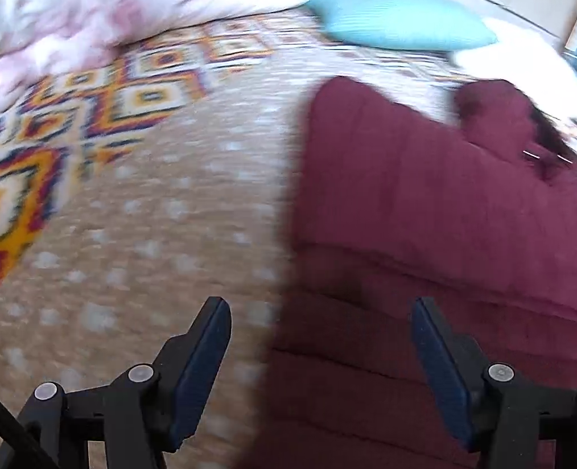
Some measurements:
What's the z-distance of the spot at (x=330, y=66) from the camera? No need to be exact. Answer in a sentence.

The camera is separated from the spot at (x=330, y=66) by 51 centimeters.

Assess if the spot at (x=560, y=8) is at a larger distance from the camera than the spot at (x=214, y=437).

yes

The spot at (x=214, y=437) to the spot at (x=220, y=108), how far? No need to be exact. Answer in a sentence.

The distance separating the spot at (x=214, y=437) and the spot at (x=220, y=108) is roughly 30 centimeters.

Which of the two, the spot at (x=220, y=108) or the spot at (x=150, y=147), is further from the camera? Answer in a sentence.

Measured from the camera, the farther of the spot at (x=220, y=108) and the spot at (x=150, y=147) is the spot at (x=220, y=108).

